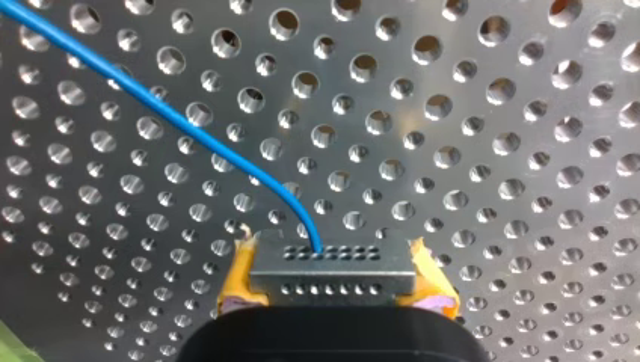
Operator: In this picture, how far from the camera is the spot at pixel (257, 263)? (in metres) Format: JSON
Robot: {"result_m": 0.12}
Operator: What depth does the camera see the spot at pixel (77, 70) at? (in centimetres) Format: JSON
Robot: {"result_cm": 15}
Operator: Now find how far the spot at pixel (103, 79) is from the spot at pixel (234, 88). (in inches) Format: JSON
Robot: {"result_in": 2}
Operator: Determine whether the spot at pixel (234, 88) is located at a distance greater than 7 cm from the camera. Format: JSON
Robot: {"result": true}
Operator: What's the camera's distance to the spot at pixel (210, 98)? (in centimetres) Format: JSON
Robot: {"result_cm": 16}
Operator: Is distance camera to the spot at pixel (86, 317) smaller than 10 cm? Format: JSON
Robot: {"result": false}
